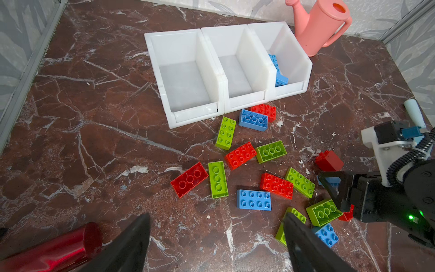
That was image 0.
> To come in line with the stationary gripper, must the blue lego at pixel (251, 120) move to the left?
Yes
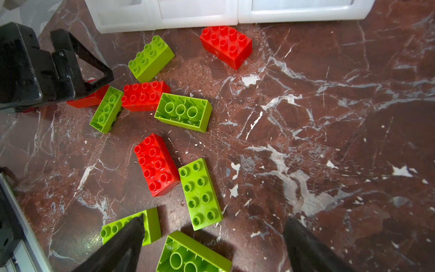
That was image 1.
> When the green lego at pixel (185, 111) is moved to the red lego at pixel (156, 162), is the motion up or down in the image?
Down
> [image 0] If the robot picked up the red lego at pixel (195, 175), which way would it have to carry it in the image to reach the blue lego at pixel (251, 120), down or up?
Up
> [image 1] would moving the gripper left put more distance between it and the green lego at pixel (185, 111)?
No
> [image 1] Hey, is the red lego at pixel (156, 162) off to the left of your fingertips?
Yes
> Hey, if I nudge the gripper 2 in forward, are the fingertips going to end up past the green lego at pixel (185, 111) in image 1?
No
